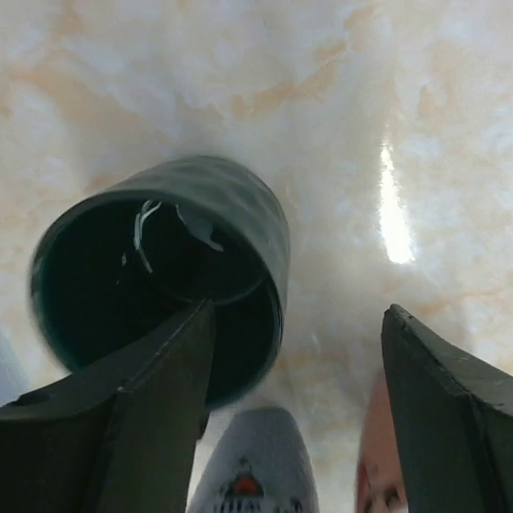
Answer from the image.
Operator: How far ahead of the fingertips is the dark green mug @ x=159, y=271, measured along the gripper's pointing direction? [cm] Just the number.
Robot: 6.7
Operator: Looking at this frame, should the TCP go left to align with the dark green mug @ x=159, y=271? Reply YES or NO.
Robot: YES
